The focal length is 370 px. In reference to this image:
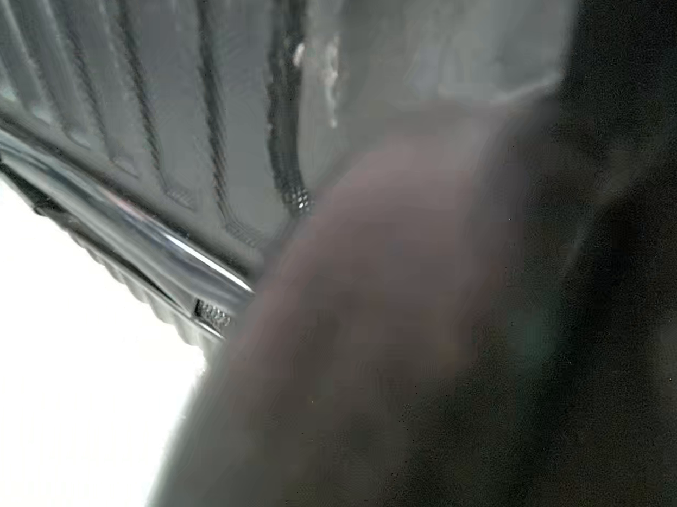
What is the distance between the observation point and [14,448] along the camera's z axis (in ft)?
0.500

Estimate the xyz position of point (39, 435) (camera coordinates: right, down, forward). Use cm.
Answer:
(-15.0, 8.6, 15.8)

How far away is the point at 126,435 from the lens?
16.7 cm

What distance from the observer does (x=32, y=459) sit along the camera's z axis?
0.152 meters

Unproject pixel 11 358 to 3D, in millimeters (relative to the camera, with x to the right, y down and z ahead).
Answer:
(-185, 56, 176)

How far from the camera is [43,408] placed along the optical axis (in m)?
0.165

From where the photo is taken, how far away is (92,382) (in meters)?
0.178

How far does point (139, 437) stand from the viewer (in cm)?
16.8

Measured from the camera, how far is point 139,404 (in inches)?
6.97

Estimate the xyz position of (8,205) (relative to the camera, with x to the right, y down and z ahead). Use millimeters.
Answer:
(-252, -35, 240)

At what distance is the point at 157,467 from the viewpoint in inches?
6.38

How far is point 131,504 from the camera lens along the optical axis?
15.1 cm
